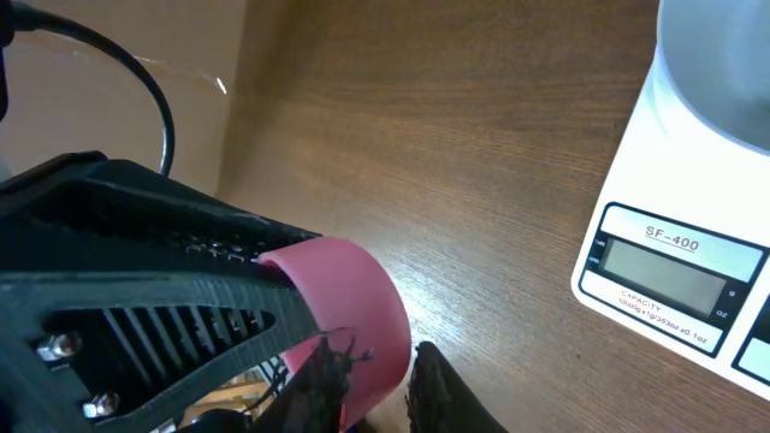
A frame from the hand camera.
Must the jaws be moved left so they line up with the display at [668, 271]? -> nope
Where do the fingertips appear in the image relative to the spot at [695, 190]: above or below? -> below
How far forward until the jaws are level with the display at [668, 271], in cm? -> 9.3 centimetres
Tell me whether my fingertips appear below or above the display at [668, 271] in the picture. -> below
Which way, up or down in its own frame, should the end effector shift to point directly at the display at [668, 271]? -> down
